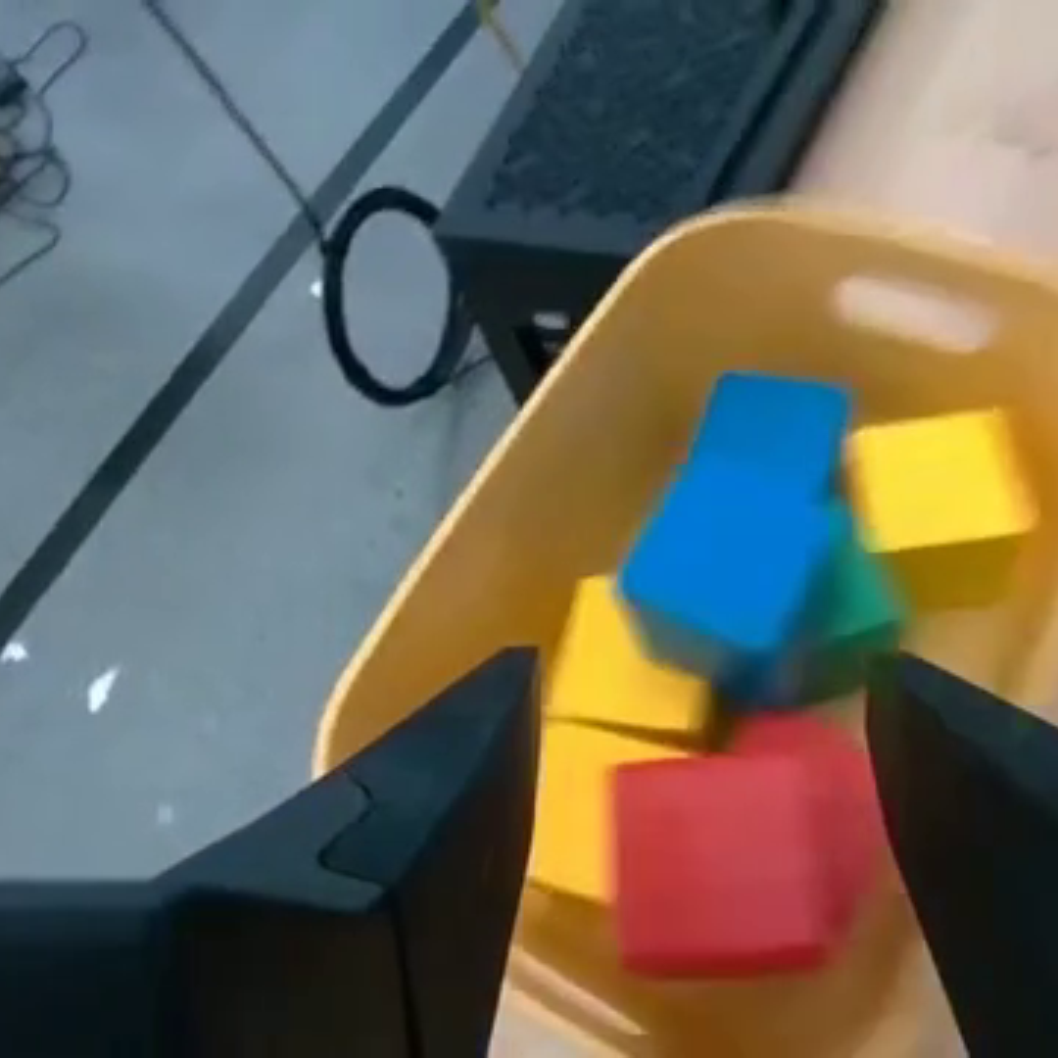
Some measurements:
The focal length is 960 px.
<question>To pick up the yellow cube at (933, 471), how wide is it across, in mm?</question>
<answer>About 32 mm</answer>
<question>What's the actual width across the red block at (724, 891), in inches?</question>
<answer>About 1.1 in</answer>
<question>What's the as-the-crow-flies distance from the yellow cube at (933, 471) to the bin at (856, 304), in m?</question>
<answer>About 0.041 m</answer>
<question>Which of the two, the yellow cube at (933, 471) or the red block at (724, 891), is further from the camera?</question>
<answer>The yellow cube</answer>
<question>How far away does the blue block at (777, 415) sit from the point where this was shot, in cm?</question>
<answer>About 19.7 cm</answer>
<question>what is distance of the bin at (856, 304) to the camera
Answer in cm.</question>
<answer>About 20.1 cm</answer>
